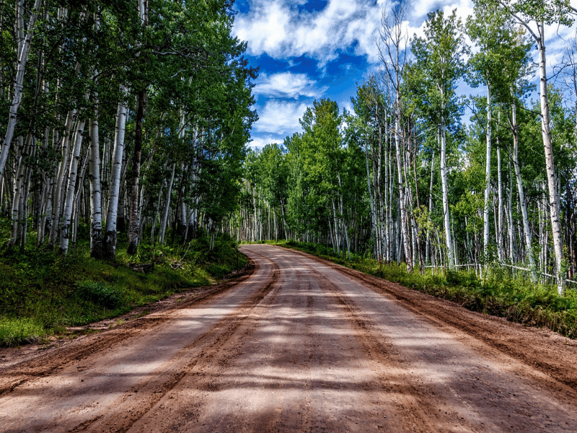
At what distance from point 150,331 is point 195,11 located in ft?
45.3

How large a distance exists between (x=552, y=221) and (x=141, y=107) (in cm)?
1505

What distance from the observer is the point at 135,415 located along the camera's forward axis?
91.8 inches

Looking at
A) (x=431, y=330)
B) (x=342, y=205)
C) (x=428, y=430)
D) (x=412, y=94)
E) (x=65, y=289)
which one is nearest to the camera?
(x=428, y=430)

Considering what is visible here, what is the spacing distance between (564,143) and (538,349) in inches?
806

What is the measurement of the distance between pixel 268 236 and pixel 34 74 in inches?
1706

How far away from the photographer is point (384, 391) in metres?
2.73

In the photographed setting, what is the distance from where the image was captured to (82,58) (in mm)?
7005

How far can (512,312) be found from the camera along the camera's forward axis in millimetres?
6093

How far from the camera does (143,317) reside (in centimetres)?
613

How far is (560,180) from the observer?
2161 cm

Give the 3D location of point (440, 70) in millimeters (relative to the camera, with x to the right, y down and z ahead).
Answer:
(7685, -7403, 13780)

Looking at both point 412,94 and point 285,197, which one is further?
point 285,197

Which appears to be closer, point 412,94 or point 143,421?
point 143,421

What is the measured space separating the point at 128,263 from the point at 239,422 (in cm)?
1005

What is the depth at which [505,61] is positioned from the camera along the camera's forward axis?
13338mm

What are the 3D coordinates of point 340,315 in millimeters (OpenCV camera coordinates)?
(1119, 2118, 5818)

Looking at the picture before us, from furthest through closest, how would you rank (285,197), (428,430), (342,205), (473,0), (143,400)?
(285,197)
(342,205)
(473,0)
(143,400)
(428,430)

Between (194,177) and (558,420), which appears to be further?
(194,177)

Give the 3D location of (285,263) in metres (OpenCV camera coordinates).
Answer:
(-0.26, 3.49, 20.23)

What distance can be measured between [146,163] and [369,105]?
16.3m

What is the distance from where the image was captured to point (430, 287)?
969 centimetres

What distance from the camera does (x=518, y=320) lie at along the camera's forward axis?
591 centimetres
